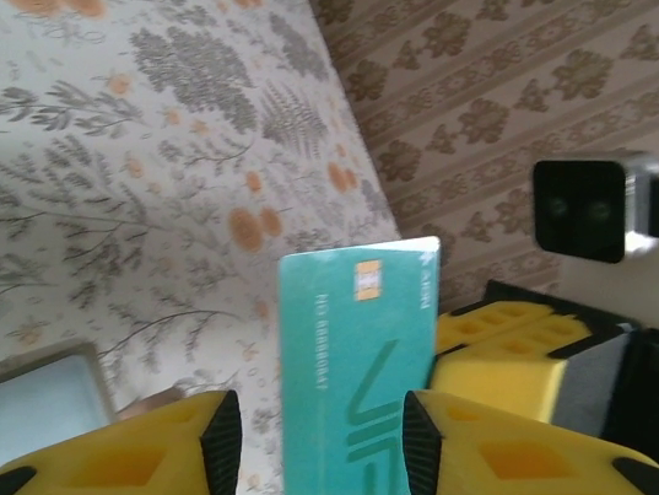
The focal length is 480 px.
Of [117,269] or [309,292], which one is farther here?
[117,269]

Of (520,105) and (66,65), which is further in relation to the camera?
(520,105)

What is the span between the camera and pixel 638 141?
0.60 meters

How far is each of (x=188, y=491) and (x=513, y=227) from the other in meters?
0.68

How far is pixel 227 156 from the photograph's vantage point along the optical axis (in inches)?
15.90

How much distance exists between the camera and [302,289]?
12.2cm

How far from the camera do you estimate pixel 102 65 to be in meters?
0.32

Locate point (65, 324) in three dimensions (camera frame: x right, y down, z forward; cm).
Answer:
(-13.3, 3.9, 23.6)

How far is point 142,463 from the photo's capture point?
7.0 centimetres

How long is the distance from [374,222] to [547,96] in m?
0.29

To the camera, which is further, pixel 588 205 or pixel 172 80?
pixel 172 80

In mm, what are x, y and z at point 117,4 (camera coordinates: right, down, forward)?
(-160, -184, 349)

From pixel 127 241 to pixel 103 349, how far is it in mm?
68

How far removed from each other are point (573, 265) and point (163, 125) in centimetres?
28.6

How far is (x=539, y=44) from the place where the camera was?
0.64 metres

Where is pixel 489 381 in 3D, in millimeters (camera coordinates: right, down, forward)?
(49, 41, 149)

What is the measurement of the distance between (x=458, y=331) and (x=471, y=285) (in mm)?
574

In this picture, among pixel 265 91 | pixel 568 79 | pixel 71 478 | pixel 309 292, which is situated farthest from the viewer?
pixel 568 79

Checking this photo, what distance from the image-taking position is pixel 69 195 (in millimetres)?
262

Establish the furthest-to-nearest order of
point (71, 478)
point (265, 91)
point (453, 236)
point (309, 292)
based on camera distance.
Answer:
point (453, 236), point (265, 91), point (309, 292), point (71, 478)

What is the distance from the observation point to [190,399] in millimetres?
85

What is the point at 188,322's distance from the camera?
30.5cm

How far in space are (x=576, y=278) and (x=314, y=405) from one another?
0.437 feet
